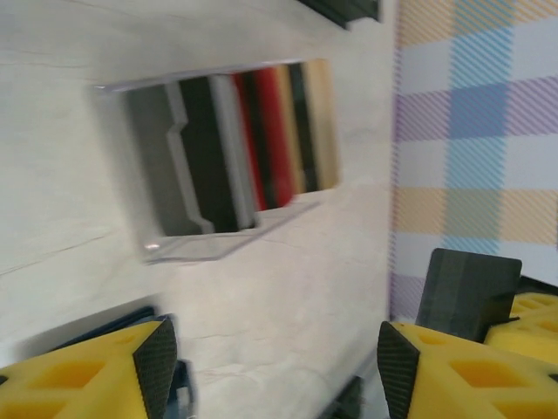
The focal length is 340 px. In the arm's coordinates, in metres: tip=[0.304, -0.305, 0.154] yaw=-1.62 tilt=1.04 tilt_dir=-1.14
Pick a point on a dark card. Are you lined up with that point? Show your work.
Dark card: pixel (466, 287)
Spot straight below the gripper: (46, 277)
Error right in the picture ≈ 0.092 m
Error up in the picture ≈ -0.001 m
Picture right, in the arm's axes = (cos(yaw), sin(yaw)) = (cos(-1.62), sin(-1.62)) = (-0.049, -0.999)
Picture up, in the arm's axes = (-sin(yaw), cos(yaw)) = (0.999, -0.049)
Move = error right × picture right + error up × picture up = 0.092 × (-0.049, -0.999) + (-0.001) × (0.999, -0.049) = (-0.006, -0.092) m
Goal = tip + move = (0.304, -0.305) + (-0.006, -0.092) = (0.298, -0.397) m
Distance to move = √((-0.006)² + (-0.092)²) = 0.092 m
Lined up (within 0.02 m)? 0.092 ≥ 0.02, so no
